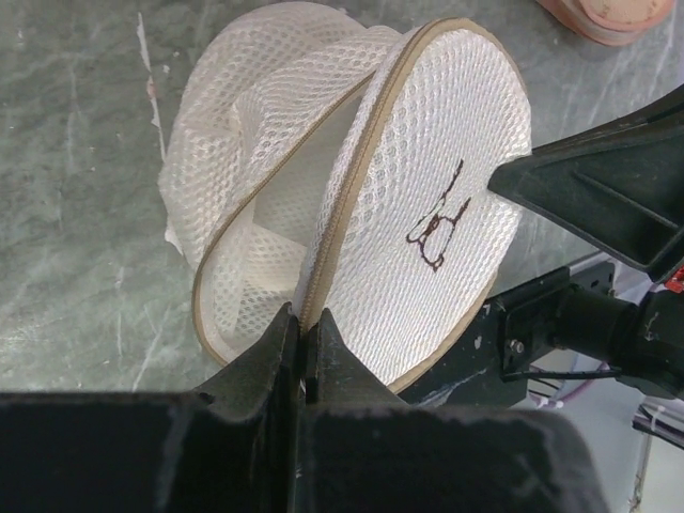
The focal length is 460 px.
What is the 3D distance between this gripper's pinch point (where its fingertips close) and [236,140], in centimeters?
10.7

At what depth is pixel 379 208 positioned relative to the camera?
0.139 meters

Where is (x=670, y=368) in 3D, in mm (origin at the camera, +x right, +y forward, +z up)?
(258, 367, -88)

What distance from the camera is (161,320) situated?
0.243m

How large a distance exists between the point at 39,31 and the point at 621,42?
43.5 cm

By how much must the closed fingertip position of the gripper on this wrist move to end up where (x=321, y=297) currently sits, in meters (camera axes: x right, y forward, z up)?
(0.005, -0.027, 0.008)

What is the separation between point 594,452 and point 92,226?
68.9cm

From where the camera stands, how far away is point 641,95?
19.83 inches

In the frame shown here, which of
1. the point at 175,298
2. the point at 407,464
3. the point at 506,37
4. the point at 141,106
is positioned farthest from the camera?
the point at 506,37

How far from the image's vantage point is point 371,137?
121mm

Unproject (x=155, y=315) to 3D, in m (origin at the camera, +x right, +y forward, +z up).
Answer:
(-0.099, 0.240, -0.031)

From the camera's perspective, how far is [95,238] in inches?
8.48

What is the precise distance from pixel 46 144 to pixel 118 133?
0.030 m

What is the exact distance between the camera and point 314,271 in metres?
0.118

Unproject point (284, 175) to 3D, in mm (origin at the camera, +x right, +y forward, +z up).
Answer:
(-17, 140, 24)

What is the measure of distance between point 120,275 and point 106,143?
0.064 metres

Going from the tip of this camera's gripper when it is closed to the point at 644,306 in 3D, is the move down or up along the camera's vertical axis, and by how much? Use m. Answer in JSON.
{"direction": "down", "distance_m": 0.025}

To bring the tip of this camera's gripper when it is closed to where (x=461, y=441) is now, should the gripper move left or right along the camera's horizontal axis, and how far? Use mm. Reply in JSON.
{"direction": "right", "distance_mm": 19}

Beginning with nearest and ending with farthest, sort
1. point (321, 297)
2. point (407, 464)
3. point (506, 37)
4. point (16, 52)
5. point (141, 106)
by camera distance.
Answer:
point (407, 464)
point (321, 297)
point (16, 52)
point (141, 106)
point (506, 37)

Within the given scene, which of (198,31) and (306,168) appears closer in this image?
(306,168)

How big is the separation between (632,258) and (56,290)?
0.266 meters

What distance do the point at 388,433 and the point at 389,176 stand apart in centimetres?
11.1

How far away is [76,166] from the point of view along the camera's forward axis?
8.06 inches

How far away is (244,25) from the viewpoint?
22.6cm

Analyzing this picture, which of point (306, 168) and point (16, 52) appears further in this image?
point (16, 52)

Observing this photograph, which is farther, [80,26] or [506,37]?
[506,37]

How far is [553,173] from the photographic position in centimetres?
21.3
